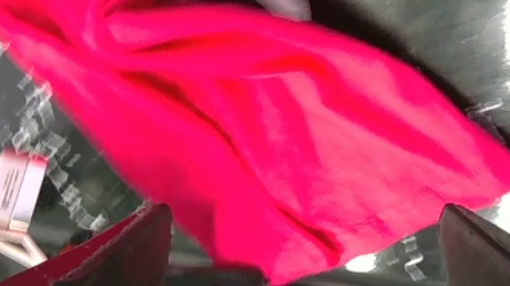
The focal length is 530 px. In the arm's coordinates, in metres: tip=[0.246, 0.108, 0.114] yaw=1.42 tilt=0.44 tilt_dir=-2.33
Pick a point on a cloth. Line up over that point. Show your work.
Cloth: at (299, 149)
Where the gripper would land: (385, 68)
Offset right in the image: about -0.039 m
Offset up in the image: about -0.052 m
Image right, in the arm's axes = (cos(yaw), sin(yaw)) = (cos(1.42), sin(1.42)) = (0.150, 0.989)
Image up, in the arm's axes = (-sin(yaw), cos(yaw)) = (-0.989, 0.150)
Move = offset right * image right + offset up * image up = -0.039 * (0.150, 0.989) + (-0.052) * (-0.989, 0.150) = (0.046, -0.046) m
Target = tip + move = (0.246, 0.108) + (0.046, -0.046) = (0.292, 0.062) m
Length of the move = sqrt(0.046^2 + (-0.046)^2) = 0.065 m
Already lined up (within 0.02 m)? 0.065 >= 0.02, so no
